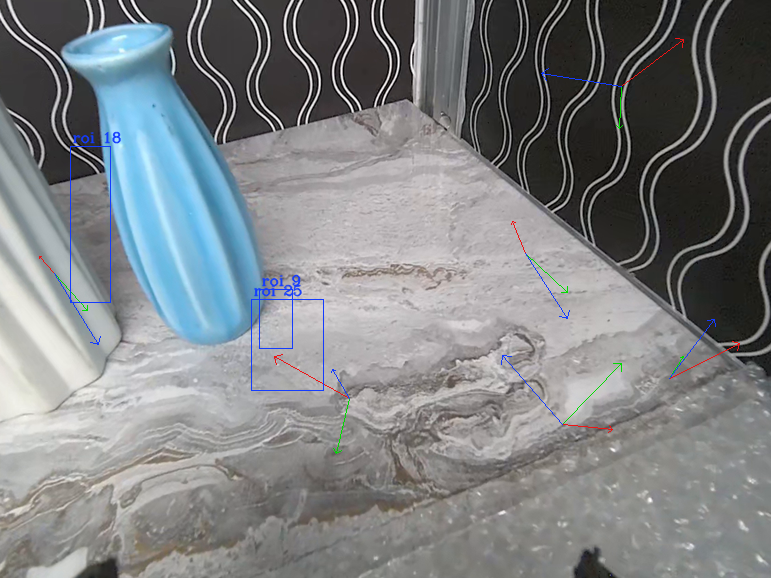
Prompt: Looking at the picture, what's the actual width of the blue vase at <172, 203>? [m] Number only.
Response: 0.048

